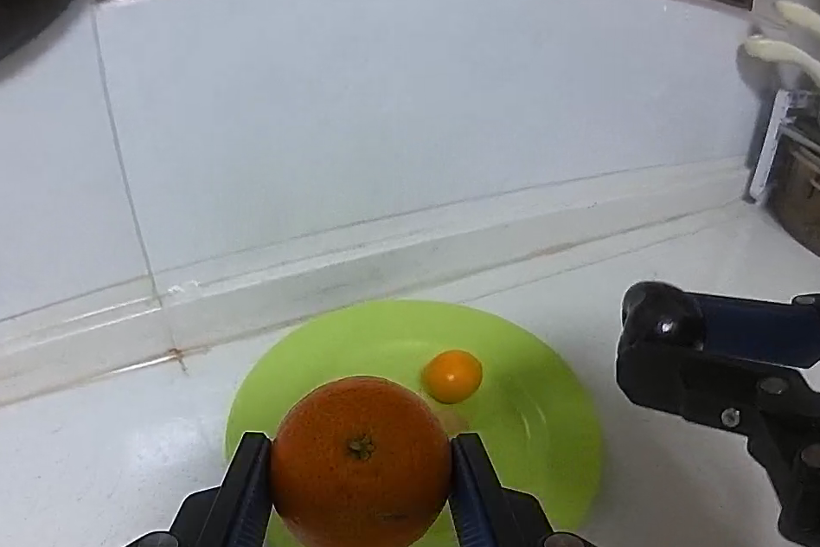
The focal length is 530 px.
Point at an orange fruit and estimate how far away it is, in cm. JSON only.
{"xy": [358, 456], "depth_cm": 9.5}
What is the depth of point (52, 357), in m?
0.33
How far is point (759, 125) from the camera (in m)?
0.53
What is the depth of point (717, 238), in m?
0.50
